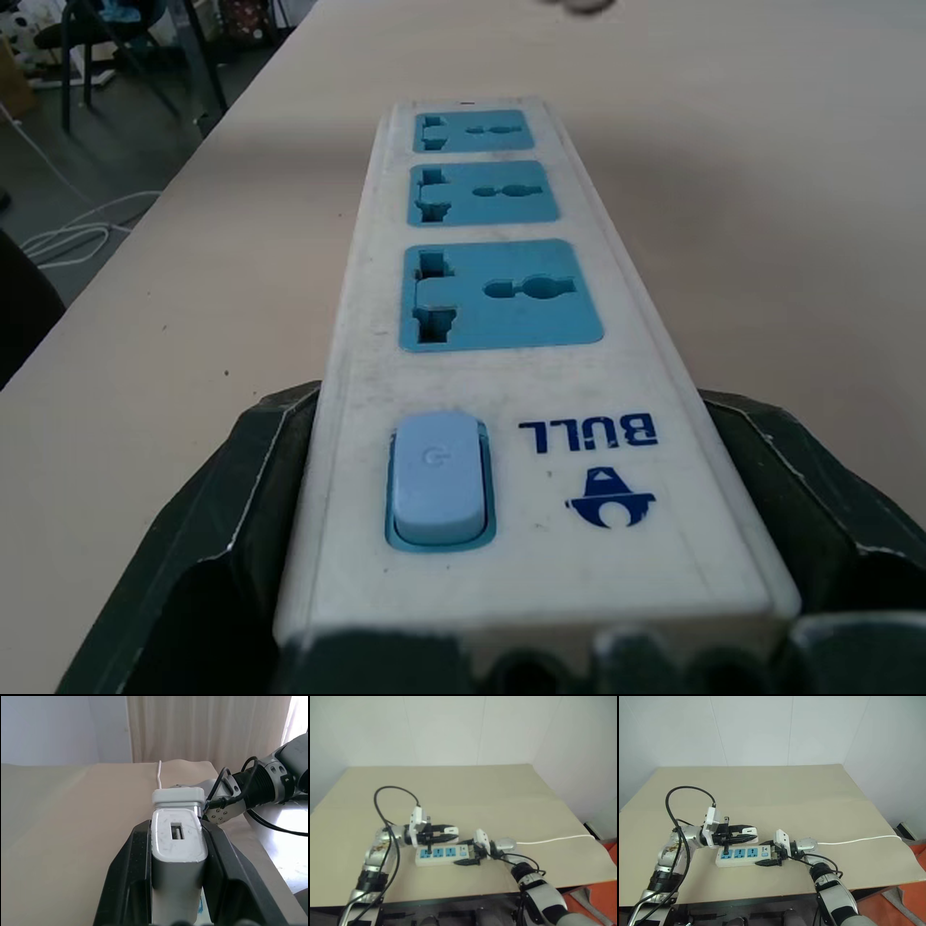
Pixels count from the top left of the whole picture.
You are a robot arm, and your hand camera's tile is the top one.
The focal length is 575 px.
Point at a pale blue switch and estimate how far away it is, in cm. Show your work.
Position in the image: (436, 473)
Opposite edges: (392, 479), (483, 479)
Span in pixels = 483 - 392 = 91 px
Actual span ~ 1.0 cm
Depth = focal length * actual span / span in pixels = 575 * 1.0 / 91 = 6.3 cm
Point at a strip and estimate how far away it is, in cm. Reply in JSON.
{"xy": [498, 331], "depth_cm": 8.6}
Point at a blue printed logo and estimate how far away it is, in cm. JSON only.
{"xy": [610, 487], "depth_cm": 6.5}
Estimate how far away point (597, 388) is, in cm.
7.6
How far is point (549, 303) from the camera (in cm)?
9.1
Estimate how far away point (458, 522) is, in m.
0.062
